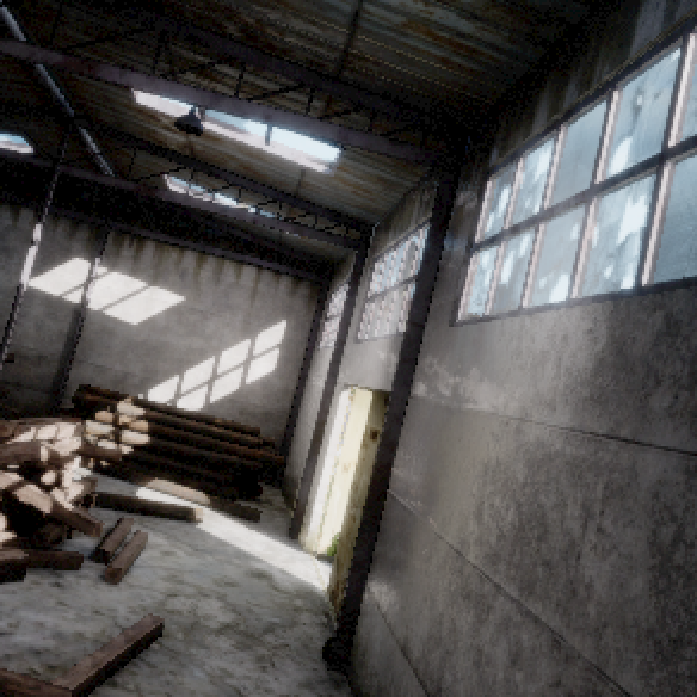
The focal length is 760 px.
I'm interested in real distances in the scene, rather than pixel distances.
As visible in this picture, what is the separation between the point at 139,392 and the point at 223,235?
244 inches

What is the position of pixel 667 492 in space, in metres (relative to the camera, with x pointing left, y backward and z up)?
(-1.74, -4.49, -0.77)

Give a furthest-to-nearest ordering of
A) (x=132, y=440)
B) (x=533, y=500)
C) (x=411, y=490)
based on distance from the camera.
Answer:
(x=132, y=440) > (x=411, y=490) > (x=533, y=500)

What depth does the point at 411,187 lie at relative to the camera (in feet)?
49.3

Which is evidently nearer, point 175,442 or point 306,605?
point 306,605

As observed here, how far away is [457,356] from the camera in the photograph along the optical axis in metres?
9.15

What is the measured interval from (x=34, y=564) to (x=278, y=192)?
1073 centimetres

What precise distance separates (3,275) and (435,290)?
63.9 feet

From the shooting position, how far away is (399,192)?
15.6 metres

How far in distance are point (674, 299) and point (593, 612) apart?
77.6 inches

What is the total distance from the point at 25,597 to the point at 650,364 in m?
8.78

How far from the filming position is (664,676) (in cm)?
417

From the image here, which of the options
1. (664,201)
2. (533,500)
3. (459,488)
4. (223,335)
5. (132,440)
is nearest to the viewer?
(664,201)

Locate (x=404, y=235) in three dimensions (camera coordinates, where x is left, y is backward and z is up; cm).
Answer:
(-104, -1480, 224)

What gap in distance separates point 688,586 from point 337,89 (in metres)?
8.70

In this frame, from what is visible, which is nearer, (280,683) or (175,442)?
(280,683)

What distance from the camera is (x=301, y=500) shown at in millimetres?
18807

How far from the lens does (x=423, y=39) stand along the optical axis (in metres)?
9.05

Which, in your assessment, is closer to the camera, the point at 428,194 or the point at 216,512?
the point at 428,194

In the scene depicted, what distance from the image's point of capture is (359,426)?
62.9 ft

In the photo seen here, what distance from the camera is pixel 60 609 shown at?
33.4 feet

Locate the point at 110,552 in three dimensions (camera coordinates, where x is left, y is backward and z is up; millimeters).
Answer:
(3991, -12736, -3352)

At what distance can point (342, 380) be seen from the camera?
58.9 feet
